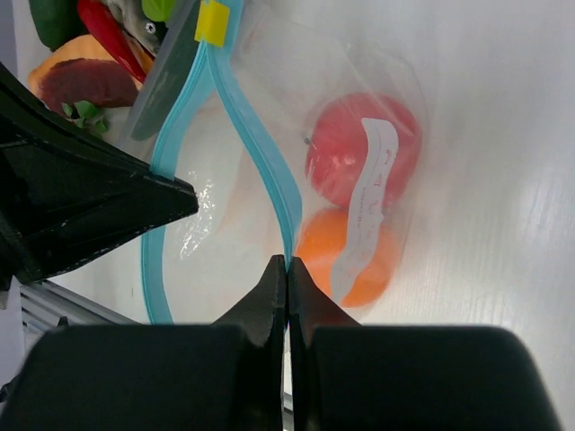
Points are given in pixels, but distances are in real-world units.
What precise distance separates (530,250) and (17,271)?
0.297 m

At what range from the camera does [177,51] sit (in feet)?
0.904

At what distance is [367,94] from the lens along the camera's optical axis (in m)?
0.280

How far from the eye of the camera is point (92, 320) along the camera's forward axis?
0.544 m

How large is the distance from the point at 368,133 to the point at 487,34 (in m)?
0.100

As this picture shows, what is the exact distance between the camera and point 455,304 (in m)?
0.269

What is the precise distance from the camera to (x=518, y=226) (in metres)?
0.241

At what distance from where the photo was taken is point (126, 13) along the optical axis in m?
0.347

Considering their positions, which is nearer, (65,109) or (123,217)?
(123,217)

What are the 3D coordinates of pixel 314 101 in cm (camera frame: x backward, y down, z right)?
(-30.4, -10.2, 2.1)

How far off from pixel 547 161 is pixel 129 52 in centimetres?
37.9

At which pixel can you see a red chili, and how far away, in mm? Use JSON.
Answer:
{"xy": [112, 37], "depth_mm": 355}

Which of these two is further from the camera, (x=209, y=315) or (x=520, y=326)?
(x=209, y=315)

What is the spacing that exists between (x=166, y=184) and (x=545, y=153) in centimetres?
23.7

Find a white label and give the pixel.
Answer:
(364,198)

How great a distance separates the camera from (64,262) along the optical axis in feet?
0.530

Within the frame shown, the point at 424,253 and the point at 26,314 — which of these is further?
the point at 26,314

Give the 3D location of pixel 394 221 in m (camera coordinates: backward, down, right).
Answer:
(-0.281, 0.002, 0.083)

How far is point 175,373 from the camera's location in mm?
32
